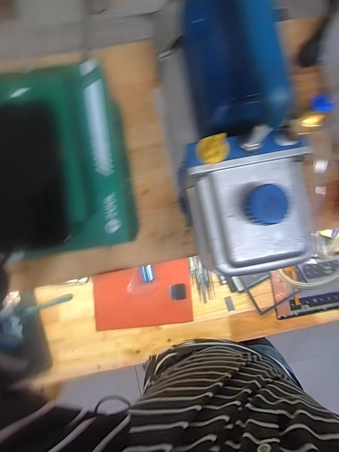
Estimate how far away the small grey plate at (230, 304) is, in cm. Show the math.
Opposite edges: (227, 296), (231, 311)
Physical size ≈ 3.8 cm
Size in pixels = √((231 − 227)² + (311 − 296)²) = 16 px
Focal length ≈ 270 px
Depth = focal length × physical size / size in pixels = 270 × 3.8 / 16 = 64.1 cm
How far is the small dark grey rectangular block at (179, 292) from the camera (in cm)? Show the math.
Opposite edges: (169, 292), (186, 292)
Physical size ≈ 4.2 cm
Size in pixels = 186 − 169 = 17 px
Depth = focal length × physical size / size in pixels = 270 × 4.2 / 17 = 66.7 cm
